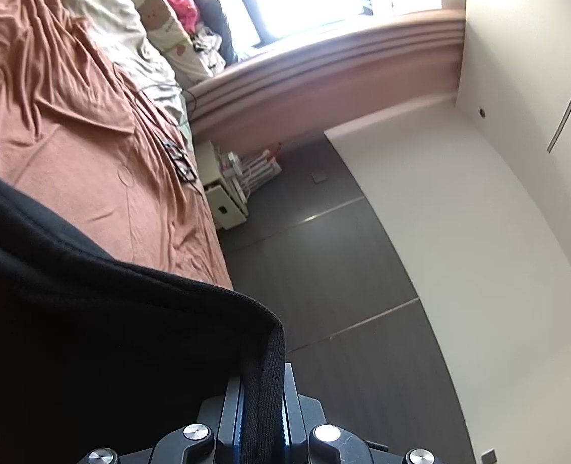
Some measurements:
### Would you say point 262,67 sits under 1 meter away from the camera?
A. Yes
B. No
B

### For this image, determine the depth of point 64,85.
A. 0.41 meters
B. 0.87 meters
A

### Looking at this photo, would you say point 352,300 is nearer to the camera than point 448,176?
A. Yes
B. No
A

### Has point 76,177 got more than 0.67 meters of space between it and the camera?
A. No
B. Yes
A

